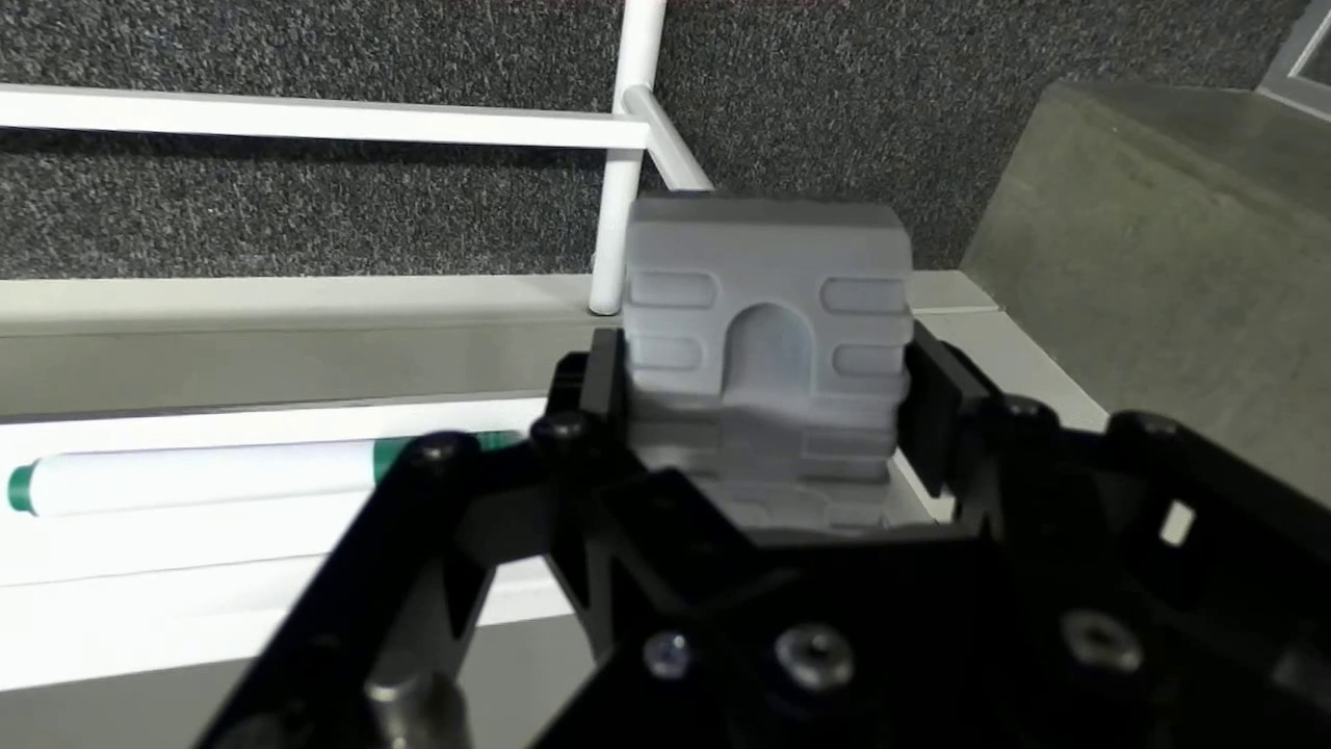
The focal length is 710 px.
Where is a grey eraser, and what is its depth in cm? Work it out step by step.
Pixel: (768, 344)
Opposite edges: (629, 355), (904, 369)
Size in the image = √((904 - 629)² + (369 - 355)²) = 275 px
Physical size ≈ 6.0 cm
Depth = focal length × physical size / size in the image = 710 × 6.0 / 275 = 15.5 cm
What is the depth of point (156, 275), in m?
0.853
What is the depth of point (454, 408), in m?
0.227
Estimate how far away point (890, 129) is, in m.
0.961
